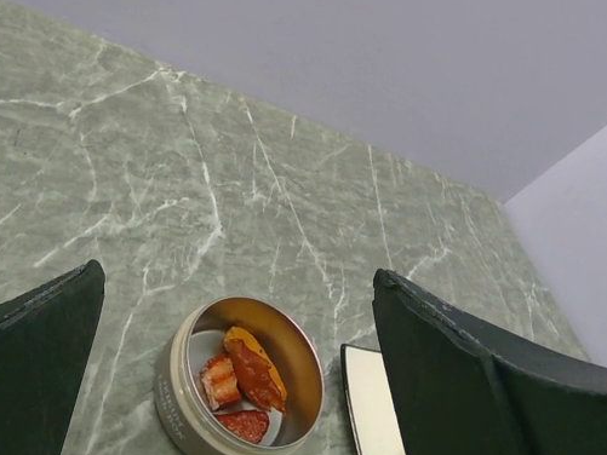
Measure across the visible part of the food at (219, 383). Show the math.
Physical span: about 3.3 cm
Opposite edges: (212, 358), (226, 404)
Span in pixels = sqrt((226 - 212)^2 + (404 - 358)^2) = 48 px
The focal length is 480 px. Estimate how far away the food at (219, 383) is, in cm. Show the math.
Depth = focal length * physical span / span in pixels = 480 * 3.3 / 48 = 33.0 cm
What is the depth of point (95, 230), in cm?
39.0
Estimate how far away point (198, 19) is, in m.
0.57
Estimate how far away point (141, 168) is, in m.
0.46
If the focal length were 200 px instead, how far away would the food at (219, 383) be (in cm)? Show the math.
Depth = focal length * physical span / span in pixels = 200 * 3.3 / 48 = 13.8 cm
